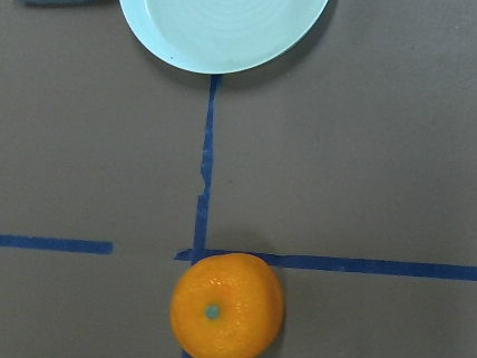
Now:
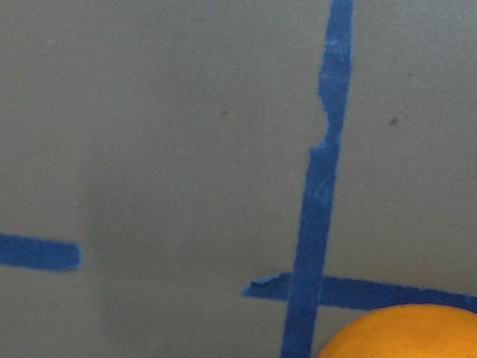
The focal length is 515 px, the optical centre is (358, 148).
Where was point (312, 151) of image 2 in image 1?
[199, 196]
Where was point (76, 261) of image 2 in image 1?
[111, 249]
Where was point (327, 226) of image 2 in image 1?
[205, 228]
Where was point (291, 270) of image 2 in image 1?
[192, 247]
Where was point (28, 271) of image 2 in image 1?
[93, 255]
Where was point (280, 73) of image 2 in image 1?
[185, 165]
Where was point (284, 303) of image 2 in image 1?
[190, 261]
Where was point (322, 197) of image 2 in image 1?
[203, 216]
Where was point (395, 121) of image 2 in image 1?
[231, 180]
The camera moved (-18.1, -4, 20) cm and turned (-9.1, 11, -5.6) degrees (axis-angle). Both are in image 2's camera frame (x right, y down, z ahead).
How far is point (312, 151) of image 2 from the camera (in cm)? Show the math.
Same point in image 1: (199, 196)
Lens distortion: small
Corrected for the turn = (199, 196) rotated by (9.1, -11, 5.6) degrees = (82, 92)
Disparity in x = 82 - 312 = -230 px
Pixels from centre = 82 - 358 = -276 px
Depth = (focal length × move right - pixels from centre × move ahead) / disparity = (515 × (-18.1) - (-276) × 20) / (-230) = (-9321.5 - (-5520)) / (-230) = -3801.5 / (-230) = 16.5 cm
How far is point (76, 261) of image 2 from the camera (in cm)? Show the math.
Same point in image 1: (111, 249)
Lens distortion: small
Corrected for the turn = (111, 249) rotated by (9.1, -11, 5.6) degrees = (-25, 141)
Disparity in y = 141 - 261 = -120 px
Pixels from centre = 141 - 148 = -7 px
Depth = (focal length × move down - pixels from centre × move ahead) / disparity = (515 × (-4) - (-7) × 20) / (-120) = (-2060 - (-140)) / (-120) = -1920 / (-120) = 16.0 cm
